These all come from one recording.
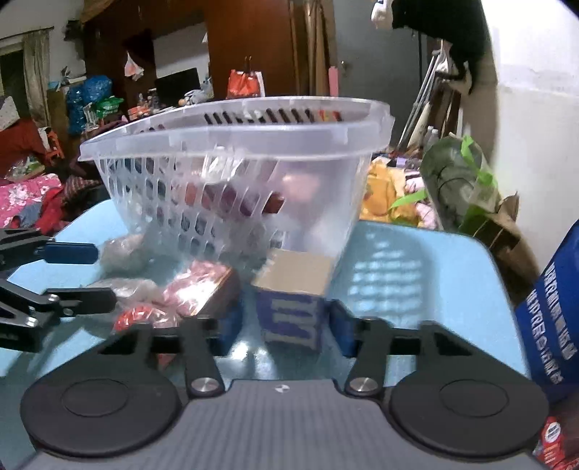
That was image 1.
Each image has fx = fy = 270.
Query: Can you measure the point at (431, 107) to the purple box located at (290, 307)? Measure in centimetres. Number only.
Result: 167.1
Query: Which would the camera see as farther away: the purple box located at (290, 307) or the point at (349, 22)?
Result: point at (349, 22)
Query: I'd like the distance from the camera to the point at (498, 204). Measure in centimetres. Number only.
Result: 66.4
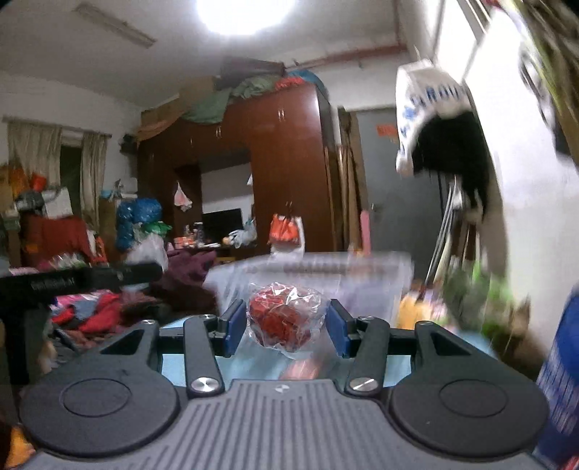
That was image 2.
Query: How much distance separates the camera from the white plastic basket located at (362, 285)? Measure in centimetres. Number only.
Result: 27.0
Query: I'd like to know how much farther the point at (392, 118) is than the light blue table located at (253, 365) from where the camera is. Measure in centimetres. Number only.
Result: 207.7
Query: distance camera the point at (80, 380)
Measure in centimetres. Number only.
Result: 4.5
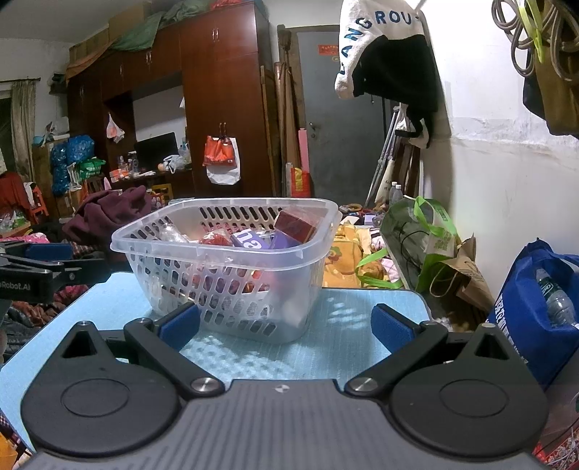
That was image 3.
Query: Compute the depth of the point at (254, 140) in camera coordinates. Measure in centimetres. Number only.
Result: 227.5
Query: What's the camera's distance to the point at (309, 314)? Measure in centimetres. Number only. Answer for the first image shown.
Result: 12.7
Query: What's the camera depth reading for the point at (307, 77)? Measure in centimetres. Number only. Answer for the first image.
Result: 211.7
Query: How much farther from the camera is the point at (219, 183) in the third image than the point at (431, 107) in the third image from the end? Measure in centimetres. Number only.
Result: 109.5
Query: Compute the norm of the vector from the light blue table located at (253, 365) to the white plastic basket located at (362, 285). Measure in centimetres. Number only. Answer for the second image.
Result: 20.0
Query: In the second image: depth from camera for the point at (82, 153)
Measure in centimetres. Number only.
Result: 286.4
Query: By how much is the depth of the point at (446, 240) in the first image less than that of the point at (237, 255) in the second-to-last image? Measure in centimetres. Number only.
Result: 265.4
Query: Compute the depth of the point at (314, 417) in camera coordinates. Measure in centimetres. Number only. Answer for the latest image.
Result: 4.7
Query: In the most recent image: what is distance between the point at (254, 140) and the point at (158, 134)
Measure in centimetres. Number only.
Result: 143.8
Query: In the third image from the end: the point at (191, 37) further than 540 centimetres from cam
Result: No
